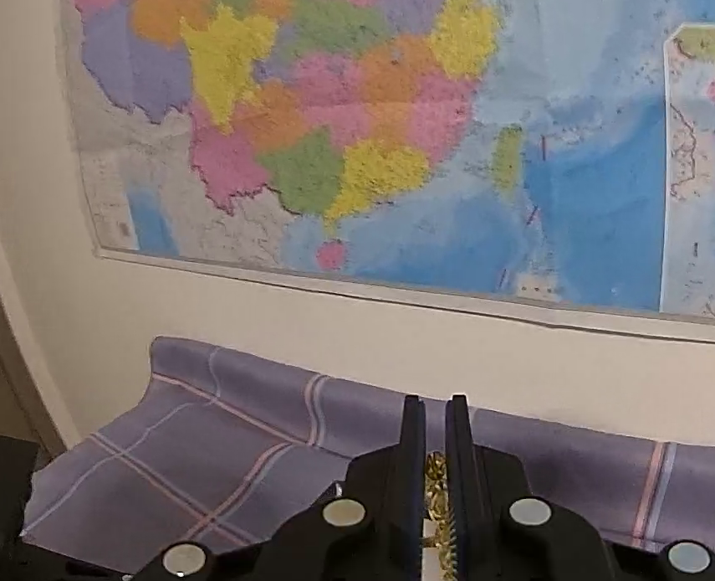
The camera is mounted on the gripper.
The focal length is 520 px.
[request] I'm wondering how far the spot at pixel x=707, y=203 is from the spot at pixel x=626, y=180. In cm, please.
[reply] 5.5 cm
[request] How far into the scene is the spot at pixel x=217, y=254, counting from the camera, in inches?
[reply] 22.4 in
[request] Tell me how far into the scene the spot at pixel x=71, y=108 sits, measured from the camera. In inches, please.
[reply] 26.7 in
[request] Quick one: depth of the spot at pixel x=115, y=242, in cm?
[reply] 72.4 cm
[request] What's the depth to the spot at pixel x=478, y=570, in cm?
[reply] 6.7 cm
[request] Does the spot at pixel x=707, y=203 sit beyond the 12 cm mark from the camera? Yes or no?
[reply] Yes
